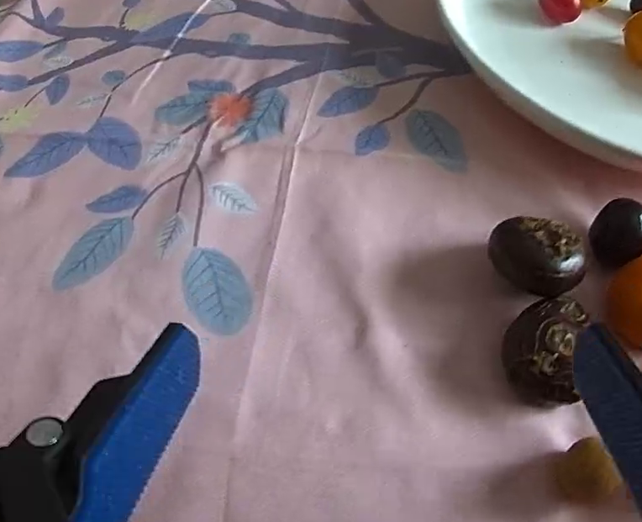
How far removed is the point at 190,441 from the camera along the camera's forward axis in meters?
0.18

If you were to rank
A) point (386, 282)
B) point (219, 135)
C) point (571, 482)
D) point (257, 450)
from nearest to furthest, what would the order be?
point (571, 482) → point (257, 450) → point (386, 282) → point (219, 135)

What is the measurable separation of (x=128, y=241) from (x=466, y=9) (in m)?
0.23

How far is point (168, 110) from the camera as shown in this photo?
0.27 meters

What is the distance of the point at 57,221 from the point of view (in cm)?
23.3

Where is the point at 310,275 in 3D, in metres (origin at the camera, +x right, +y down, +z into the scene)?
(-0.004, 0.006, 0.211)

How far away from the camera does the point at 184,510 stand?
16.4cm

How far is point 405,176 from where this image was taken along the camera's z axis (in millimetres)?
234

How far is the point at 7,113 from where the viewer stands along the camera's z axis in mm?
282

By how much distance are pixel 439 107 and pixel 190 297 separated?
15.7 centimetres

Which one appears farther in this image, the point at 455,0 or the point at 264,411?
the point at 455,0

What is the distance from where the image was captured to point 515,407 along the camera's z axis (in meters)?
0.18

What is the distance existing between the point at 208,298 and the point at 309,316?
0.04 meters

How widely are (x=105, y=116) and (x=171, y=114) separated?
0.04 meters

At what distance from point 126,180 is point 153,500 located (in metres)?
0.15

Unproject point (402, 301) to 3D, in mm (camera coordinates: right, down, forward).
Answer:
(32, 16, 203)

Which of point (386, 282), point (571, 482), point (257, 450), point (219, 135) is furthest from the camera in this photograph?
point (219, 135)

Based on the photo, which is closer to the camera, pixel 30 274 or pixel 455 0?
pixel 30 274

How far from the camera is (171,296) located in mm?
209

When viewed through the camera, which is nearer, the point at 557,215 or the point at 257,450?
the point at 257,450

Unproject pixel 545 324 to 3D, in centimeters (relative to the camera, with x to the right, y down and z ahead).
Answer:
(7.9, 2.4, 17.1)

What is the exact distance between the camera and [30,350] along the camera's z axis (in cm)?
19.7

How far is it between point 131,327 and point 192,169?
3.34 inches
